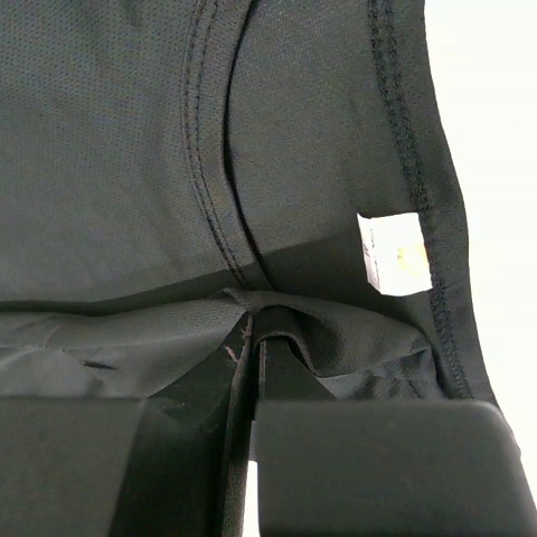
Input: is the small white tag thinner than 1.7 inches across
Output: Yes.
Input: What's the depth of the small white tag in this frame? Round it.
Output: 6 inches.
